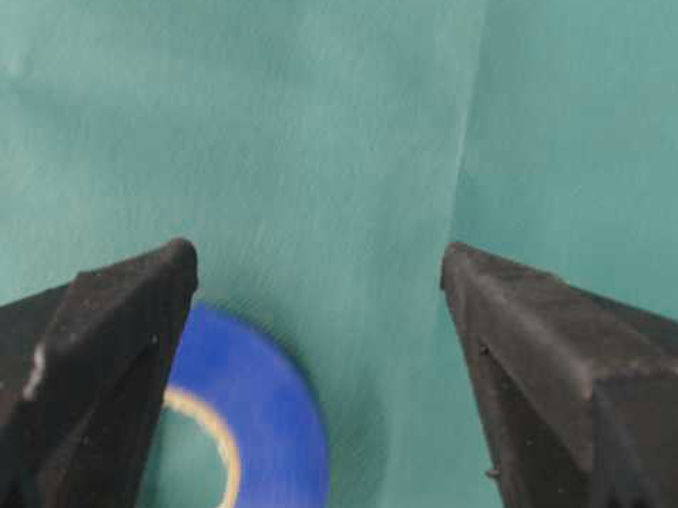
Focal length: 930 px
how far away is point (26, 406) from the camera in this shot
About 8.8 centimetres.
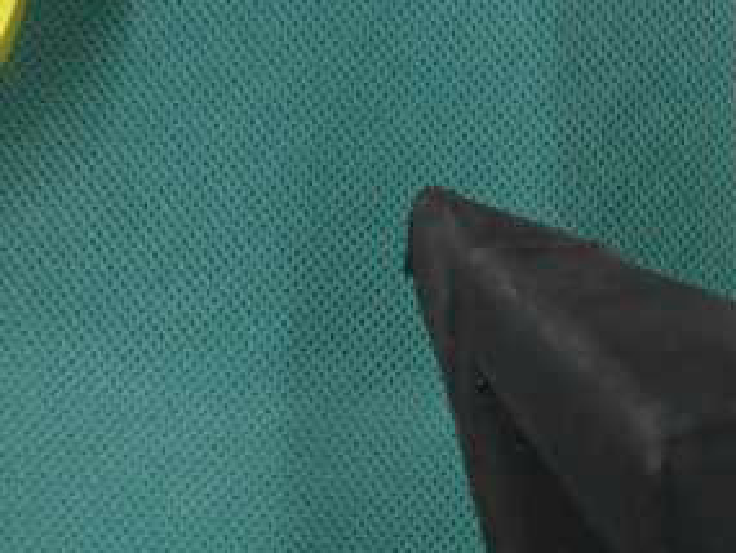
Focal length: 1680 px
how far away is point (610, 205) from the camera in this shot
About 24.2 centimetres.
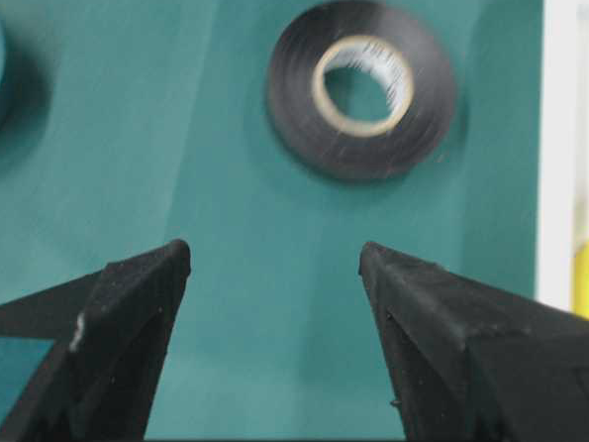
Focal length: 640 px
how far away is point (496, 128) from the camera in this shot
About 26.0 centimetres.
